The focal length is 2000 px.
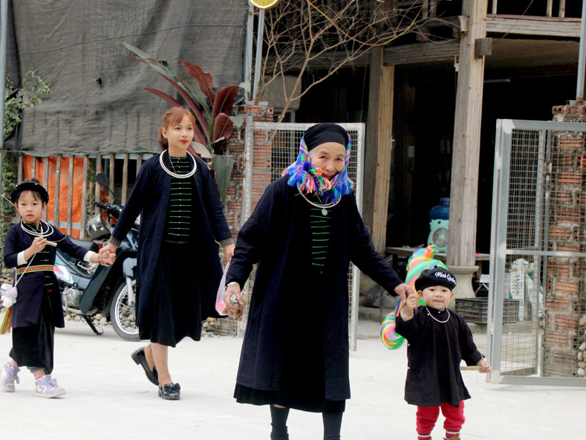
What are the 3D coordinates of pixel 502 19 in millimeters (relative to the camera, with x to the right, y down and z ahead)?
(2397, -2291, 23005)

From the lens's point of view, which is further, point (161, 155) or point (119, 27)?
point (119, 27)

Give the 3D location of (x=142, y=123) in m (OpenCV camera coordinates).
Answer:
(-1.64, -1.06, 21.92)

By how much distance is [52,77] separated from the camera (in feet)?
79.1

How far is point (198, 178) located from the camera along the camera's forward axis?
44.1 feet

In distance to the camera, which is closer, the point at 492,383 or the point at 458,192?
the point at 492,383

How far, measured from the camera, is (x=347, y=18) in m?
23.3

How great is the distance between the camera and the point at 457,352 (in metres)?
10.7

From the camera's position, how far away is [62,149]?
2391 centimetres

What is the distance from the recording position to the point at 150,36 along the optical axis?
21667 mm

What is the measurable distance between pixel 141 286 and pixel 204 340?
23.2 ft

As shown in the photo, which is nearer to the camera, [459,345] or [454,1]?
[459,345]

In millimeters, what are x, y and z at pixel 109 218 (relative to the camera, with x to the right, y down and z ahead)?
(-1955, -20, 21308)

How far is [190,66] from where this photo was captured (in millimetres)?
19673

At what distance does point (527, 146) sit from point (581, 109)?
1.75 feet

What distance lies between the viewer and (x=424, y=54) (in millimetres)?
24674

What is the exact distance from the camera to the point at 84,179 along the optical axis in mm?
23569

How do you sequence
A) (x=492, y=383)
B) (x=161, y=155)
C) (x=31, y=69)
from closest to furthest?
(x=161, y=155) < (x=492, y=383) < (x=31, y=69)

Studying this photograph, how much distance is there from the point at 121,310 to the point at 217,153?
1.87m

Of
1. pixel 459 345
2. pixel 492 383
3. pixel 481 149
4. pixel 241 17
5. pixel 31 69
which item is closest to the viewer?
pixel 459 345

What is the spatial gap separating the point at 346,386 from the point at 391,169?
20.9 metres

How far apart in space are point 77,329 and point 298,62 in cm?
500

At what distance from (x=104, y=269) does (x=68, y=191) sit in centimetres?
436
